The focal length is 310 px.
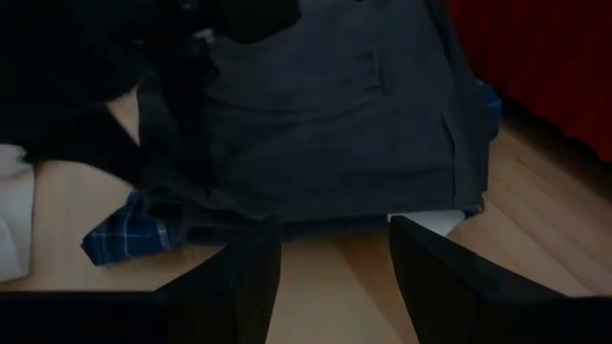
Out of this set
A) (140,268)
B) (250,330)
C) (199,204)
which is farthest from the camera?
(140,268)

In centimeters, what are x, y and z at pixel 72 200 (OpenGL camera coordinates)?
(-20.8, -2.4, -27.2)

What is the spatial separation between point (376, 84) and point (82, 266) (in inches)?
10.06

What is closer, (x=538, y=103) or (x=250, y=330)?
(x=250, y=330)

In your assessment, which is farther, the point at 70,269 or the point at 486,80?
the point at 486,80

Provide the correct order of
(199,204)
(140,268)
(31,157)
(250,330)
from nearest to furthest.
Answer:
(250,330)
(31,157)
(199,204)
(140,268)

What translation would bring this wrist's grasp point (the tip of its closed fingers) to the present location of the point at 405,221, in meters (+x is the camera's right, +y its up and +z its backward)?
(0.021, 0.003, 0.010)

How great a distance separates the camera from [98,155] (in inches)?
6.09

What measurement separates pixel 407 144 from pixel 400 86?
1.86 inches

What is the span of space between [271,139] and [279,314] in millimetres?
119

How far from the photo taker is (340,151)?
0.660 ft

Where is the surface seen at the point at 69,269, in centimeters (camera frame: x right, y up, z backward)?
(-17.8, -7.3, -23.0)

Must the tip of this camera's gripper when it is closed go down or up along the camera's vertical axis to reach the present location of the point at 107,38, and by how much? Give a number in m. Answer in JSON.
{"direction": "up", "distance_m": 0.060}

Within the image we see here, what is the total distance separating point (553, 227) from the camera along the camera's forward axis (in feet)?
0.834

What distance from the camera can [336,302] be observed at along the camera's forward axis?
0.706 ft

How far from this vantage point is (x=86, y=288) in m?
0.220

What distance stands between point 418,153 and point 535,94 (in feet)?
0.575

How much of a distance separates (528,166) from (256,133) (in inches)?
10.43

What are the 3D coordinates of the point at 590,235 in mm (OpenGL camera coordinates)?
(230, -51, -250)

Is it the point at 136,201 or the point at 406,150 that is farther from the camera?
the point at 136,201

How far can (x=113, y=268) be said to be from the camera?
9.08 inches

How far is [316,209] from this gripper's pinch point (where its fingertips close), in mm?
87

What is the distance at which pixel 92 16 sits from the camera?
8.8cm

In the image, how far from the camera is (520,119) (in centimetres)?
34.3

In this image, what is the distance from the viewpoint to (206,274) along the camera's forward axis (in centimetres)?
6.3

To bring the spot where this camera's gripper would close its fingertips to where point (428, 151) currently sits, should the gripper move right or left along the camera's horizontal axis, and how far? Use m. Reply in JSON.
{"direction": "right", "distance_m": 0.064}

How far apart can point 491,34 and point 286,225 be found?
0.884 ft
